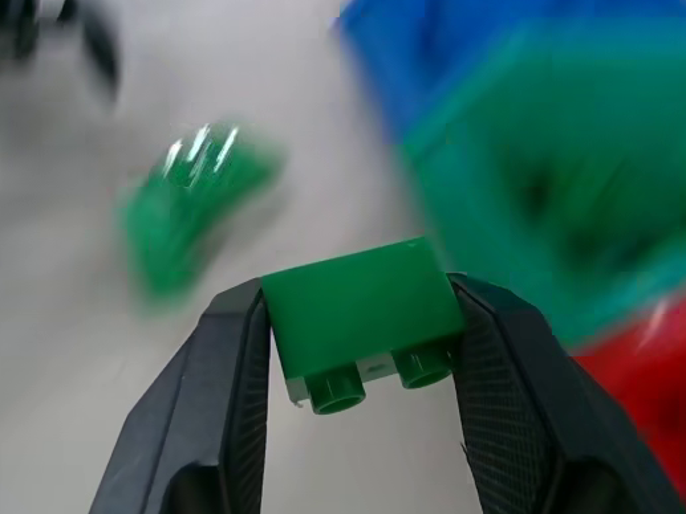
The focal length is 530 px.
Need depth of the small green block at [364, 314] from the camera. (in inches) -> 3.4 in or so.
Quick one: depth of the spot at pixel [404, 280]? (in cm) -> 9.0 cm, roughly.
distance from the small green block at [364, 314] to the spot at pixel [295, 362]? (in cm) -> Somewhere around 1.4 cm.
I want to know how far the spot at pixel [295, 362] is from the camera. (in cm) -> That's 8.5 cm.
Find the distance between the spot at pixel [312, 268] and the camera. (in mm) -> 91 mm.
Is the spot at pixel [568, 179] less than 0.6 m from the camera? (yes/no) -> Yes
